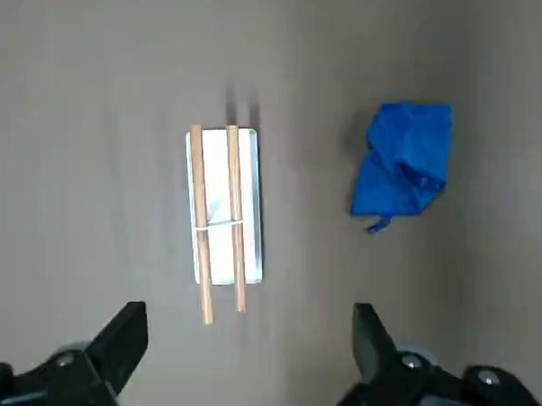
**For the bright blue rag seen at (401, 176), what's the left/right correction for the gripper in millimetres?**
201 mm to the right.

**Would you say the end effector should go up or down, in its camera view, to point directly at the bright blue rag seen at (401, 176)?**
Up.

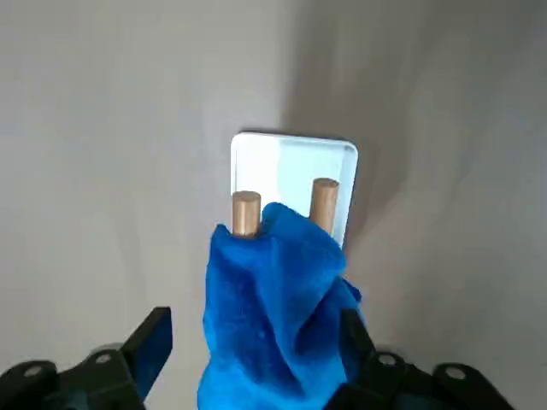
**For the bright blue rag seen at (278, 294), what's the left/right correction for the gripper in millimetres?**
10 mm to the right.

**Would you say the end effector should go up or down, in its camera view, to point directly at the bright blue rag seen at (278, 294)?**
Up.

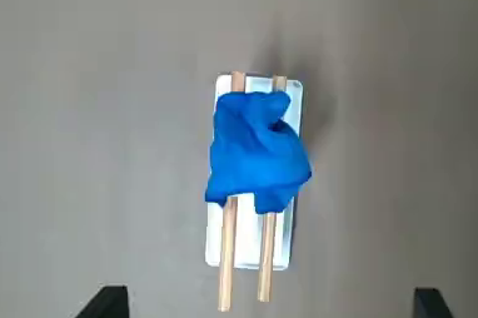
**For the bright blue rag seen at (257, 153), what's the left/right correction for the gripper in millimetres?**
33 mm to the left.

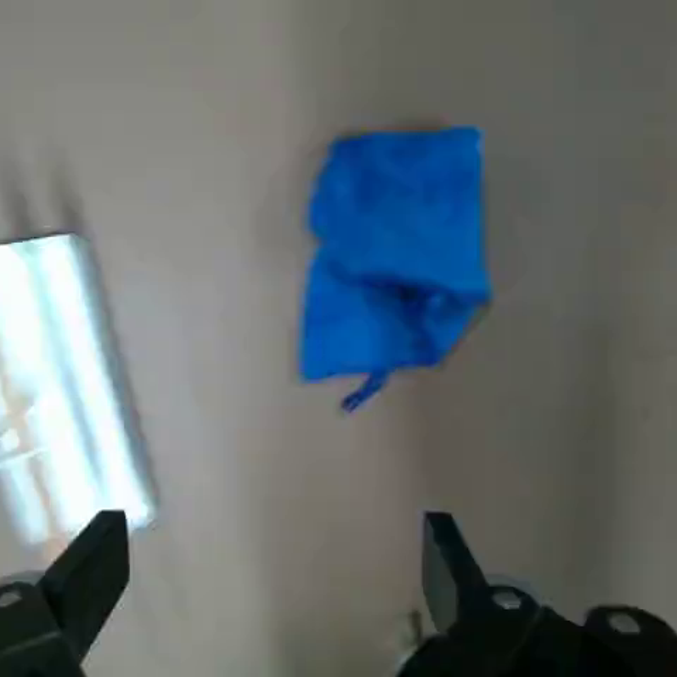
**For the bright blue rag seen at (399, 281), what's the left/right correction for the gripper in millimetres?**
70 mm to the right.

